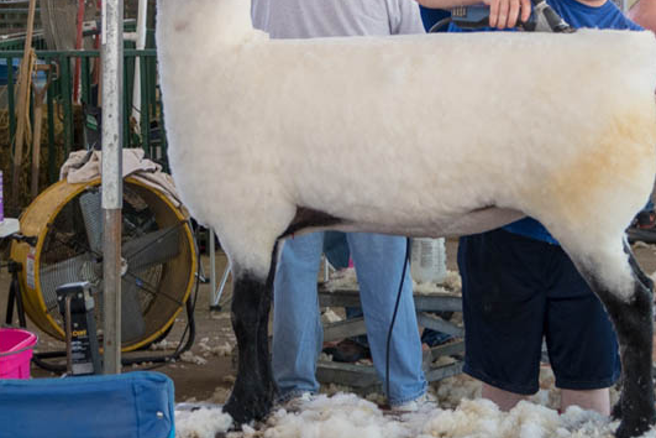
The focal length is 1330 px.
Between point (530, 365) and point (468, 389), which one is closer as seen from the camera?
point (530, 365)

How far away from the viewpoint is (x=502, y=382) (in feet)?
13.8

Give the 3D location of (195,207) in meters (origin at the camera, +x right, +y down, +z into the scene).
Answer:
(-0.34, -0.03, 3.46)

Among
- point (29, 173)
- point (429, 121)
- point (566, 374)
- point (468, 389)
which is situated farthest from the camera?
point (29, 173)

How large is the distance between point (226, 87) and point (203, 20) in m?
0.18

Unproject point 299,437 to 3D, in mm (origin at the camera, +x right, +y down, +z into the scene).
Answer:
(-78, 597, 3669)

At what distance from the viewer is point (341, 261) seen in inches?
230

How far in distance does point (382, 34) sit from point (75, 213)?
2.14m

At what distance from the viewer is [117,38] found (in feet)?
11.3

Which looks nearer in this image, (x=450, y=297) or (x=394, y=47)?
(x=394, y=47)

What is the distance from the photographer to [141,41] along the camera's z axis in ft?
28.8

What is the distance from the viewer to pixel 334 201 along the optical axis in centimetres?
337

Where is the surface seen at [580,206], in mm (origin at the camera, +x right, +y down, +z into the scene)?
(607, -32, 3261)

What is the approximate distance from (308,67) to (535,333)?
4.21 ft

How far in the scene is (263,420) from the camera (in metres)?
3.73

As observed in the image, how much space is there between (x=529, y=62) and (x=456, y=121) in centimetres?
22

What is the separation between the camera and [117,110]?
3.35m

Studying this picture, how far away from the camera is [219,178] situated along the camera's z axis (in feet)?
11.1

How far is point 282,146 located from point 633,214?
880 mm

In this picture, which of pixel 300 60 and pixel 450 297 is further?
pixel 450 297

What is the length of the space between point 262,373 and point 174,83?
2.76 ft

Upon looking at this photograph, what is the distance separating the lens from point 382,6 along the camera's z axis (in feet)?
14.9

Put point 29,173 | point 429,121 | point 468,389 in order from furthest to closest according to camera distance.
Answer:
1. point 29,173
2. point 468,389
3. point 429,121
